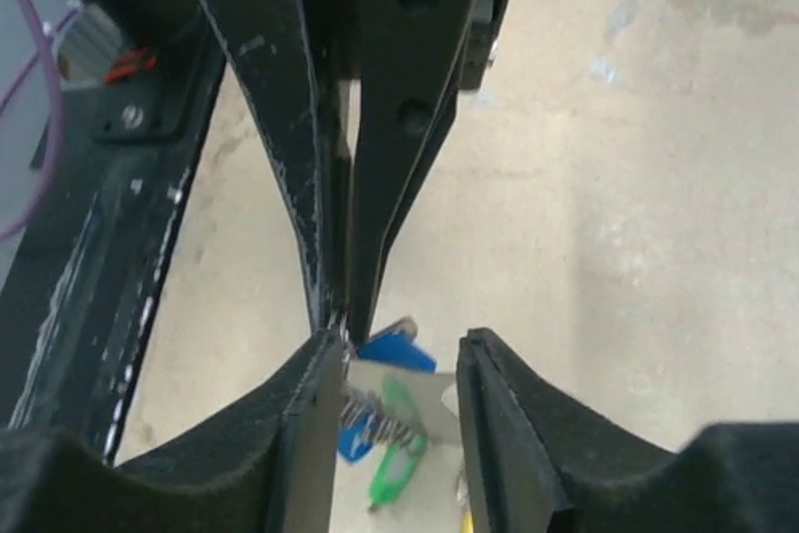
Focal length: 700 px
If the green tag at (400,467) and the blue tag at (392,352) were towed in a line straight toward the camera, would the green tag at (400,467) be in front? Answer: no
Suppose a depth-based mist overlay is applied to the picture. Which of the green tag at (400,467) or the blue tag at (392,352) would be hidden less by the mist? Answer: the blue tag
Which of the green tag at (400,467) or the blue tag at (392,352) sits with a smaller gap to the image's upper border? Answer: the blue tag
